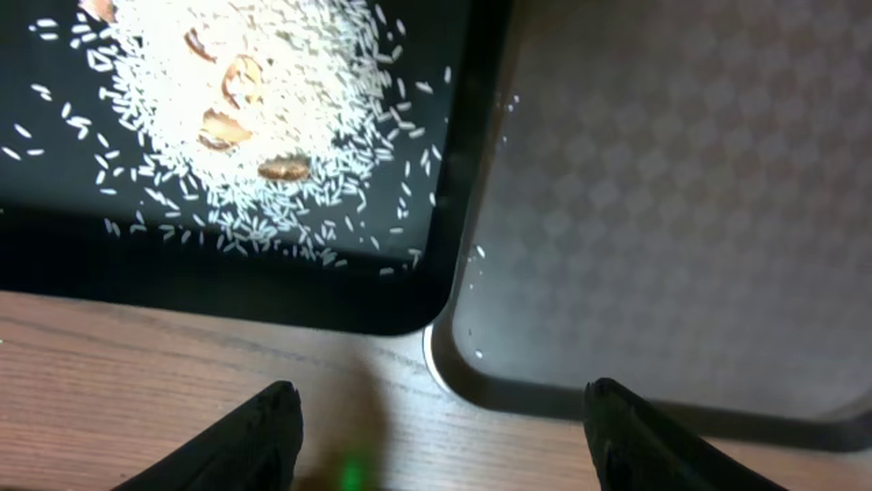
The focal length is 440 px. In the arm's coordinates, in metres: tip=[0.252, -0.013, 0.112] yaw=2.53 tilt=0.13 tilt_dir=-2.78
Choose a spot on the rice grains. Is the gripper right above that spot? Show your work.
Rice grains: pixel (245, 109)
Where the gripper would land: (419, 229)
Error right in the image ≈ -0.071 m
Error up in the image ≈ 0.054 m
Image right, in the arm's axes = (cos(yaw), sin(yaw)) = (cos(2.53), sin(2.53)) = (-0.819, 0.574)
Image up, in the arm's axes = (-sin(yaw), cos(yaw)) = (-0.574, -0.819)
Move = error right · image right + error up · image up = -0.071 · (-0.819, 0.574) + 0.054 · (-0.574, -0.819) = (0.027, -0.085) m
New position = tip + move = (0.252, -0.013) + (0.027, -0.085) = (0.279, -0.098) m
Distance to move = √(0.027² + (-0.085)²) = 0.089 m
Lined up (within 0.02 m)? 0.089 ≥ 0.02, so no
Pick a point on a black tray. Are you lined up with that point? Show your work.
Black tray: pixel (218, 293)
Where the gripper would land: (419, 229)
Error right in the image ≈ -0.086 m
Error up in the image ≈ -0.019 m
Image right, in the arm's axes = (cos(yaw), sin(yaw)) = (cos(2.53), sin(2.53)) = (-0.819, 0.574)
Image up, in the arm's axes = (-sin(yaw), cos(yaw)) = (-0.574, -0.819)
Move = error right · image right + error up · image up = -0.086 · (-0.819, 0.574) + (-0.019) · (-0.574, -0.819) = (0.081, -0.034) m
New position = tip + move = (0.252, -0.013) + (0.081, -0.034) = (0.333, -0.047) m
Distance to move = √(0.081² + (-0.034)²) = 0.088 m
Lined up (within 0.02 m)? 0.088 ≥ 0.02, so no
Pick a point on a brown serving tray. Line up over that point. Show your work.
Brown serving tray: pixel (654, 205)
Where the gripper would land: (419, 229)
Error right in the image ≈ 0.112 m
Error up in the image ≈ 0.011 m
Image right, in the arm's axes = (cos(yaw), sin(yaw)) = (cos(2.53), sin(2.53)) = (-0.819, 0.574)
Image up, in the arm's axes = (-sin(yaw), cos(yaw)) = (-0.574, -0.819)
Move = error right · image right + error up · image up = 0.112 · (-0.819, 0.574) + 0.011 · (-0.574, -0.819) = (-0.098, 0.055) m
New position = tip + move = (0.252, -0.013) + (-0.098, 0.055) = (0.154, 0.042) m
Distance to move = √((-0.098)² + 0.055²) = 0.112 m
Lined up already (within 0.02 m)? 0.112 ≥ 0.02, so no
